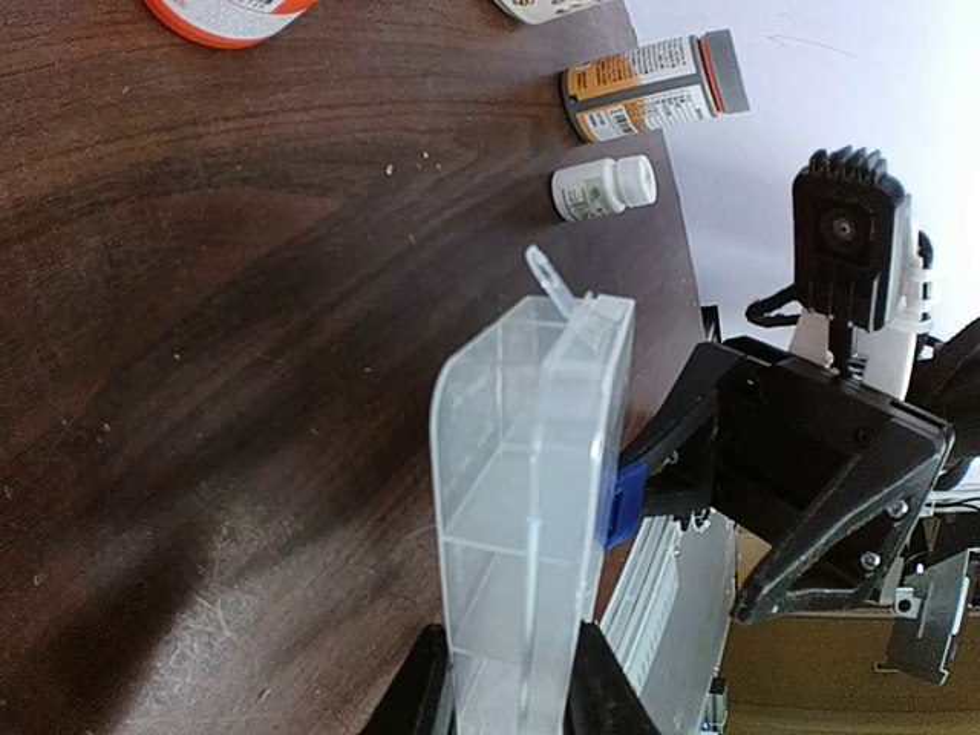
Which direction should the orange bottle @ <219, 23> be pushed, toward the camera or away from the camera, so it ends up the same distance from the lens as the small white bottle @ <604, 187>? away from the camera
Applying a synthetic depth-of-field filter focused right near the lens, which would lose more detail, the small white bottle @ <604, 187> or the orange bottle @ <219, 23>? the small white bottle
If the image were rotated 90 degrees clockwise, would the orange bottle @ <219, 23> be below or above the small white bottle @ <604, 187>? above
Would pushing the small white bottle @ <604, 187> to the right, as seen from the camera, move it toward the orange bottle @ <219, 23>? no
